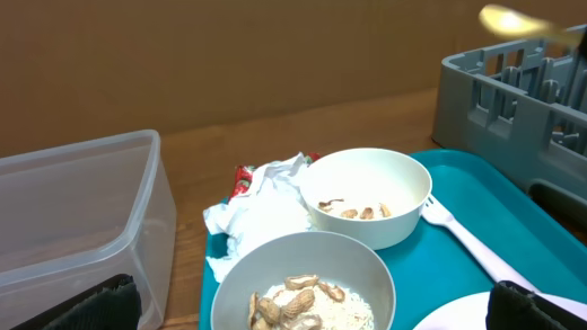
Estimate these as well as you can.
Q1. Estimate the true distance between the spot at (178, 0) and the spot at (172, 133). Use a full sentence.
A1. The real-world distance between the spot at (178, 0) and the spot at (172, 133) is approximately 0.204 metres.

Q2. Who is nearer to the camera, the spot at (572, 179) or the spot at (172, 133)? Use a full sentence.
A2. Looking at the spot at (572, 179) and the spot at (172, 133), the camera sits closer to the spot at (572, 179).

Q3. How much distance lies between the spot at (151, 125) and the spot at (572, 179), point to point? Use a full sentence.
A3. The actual distance between the spot at (151, 125) and the spot at (572, 179) is close to 0.571 metres.

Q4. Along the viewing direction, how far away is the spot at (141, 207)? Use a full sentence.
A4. The depth at the spot at (141, 207) is 0.269 metres.

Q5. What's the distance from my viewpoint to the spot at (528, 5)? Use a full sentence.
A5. The camera is separated from the spot at (528, 5) by 0.571 metres.

